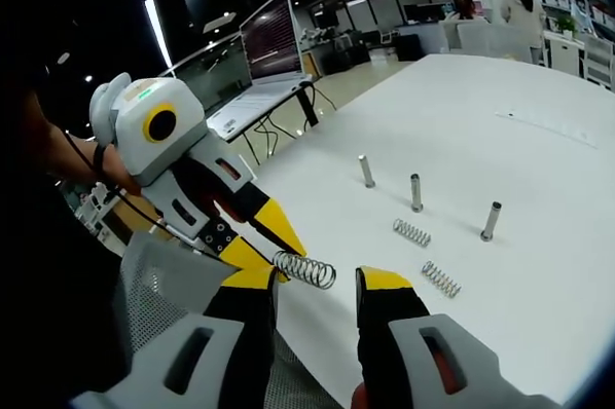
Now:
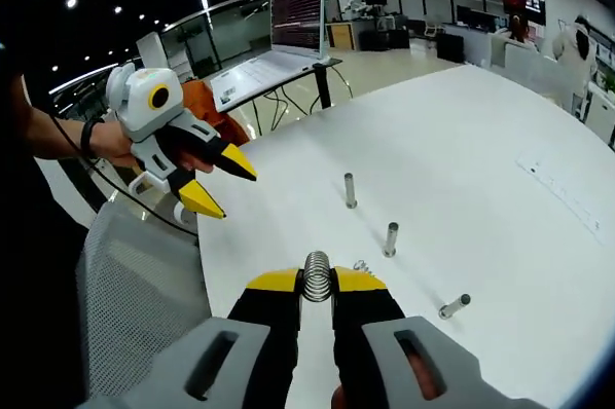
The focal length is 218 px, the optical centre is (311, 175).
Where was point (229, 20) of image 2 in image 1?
[194, 74]
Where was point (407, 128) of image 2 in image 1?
[394, 118]
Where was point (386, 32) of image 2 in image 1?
[344, 51]
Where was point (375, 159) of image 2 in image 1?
[377, 147]
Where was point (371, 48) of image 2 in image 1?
[335, 70]
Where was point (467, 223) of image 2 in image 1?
[472, 167]
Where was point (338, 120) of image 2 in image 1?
[333, 129]
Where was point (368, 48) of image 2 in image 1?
[332, 71]
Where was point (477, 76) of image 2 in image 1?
[440, 61]
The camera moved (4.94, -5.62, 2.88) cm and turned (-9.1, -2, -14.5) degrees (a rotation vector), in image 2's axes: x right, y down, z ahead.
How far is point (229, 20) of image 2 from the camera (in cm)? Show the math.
Same point in image 1: (194, 74)
Lens distortion: too large to triangulate
Estimated depth ~ 433.3 cm
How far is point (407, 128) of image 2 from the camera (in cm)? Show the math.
Same point in image 1: (394, 118)
Lens distortion: too large to triangulate
Estimated depth ~ 43.0 cm
